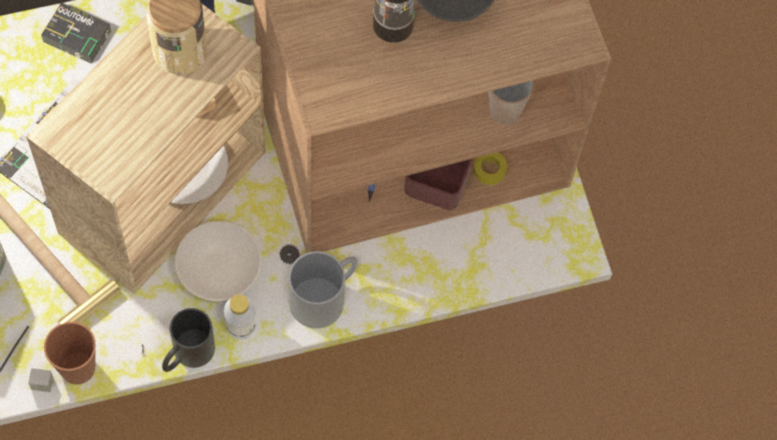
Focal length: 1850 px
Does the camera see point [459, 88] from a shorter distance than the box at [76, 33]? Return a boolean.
True
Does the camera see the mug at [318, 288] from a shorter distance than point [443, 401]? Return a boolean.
True
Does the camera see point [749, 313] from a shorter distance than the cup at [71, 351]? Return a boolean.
False
